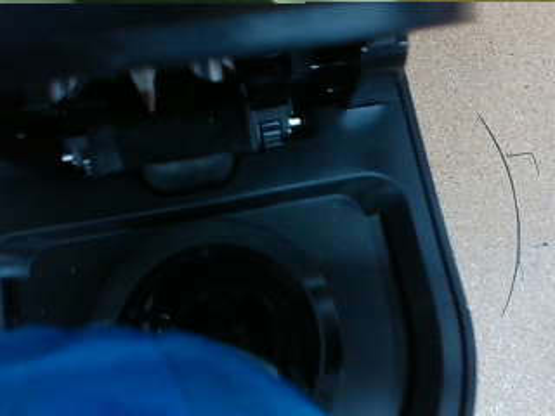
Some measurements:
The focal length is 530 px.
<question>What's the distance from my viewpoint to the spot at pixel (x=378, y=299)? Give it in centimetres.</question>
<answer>13.5 cm</answer>
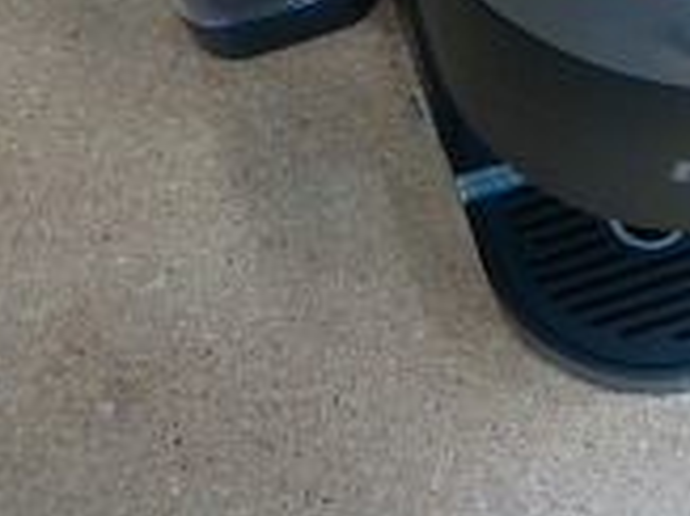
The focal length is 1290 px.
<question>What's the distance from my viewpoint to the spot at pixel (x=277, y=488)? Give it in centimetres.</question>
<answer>46.0 cm</answer>
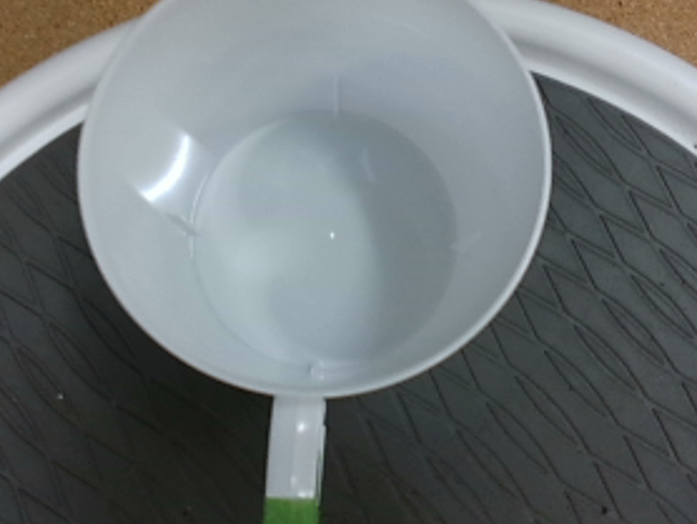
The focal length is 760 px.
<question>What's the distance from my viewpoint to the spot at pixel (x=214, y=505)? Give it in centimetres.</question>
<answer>18.6 cm</answer>
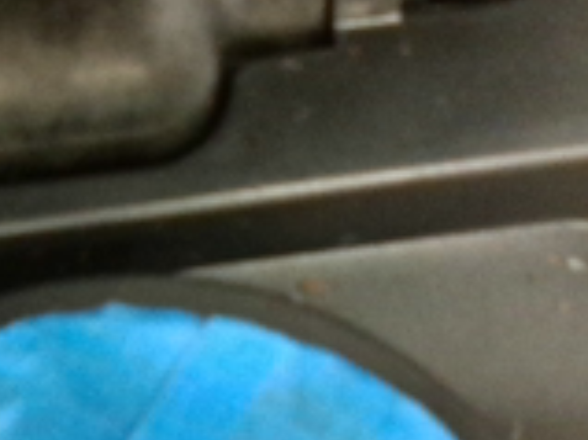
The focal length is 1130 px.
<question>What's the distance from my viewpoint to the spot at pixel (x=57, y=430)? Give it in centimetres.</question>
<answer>6.8 cm</answer>
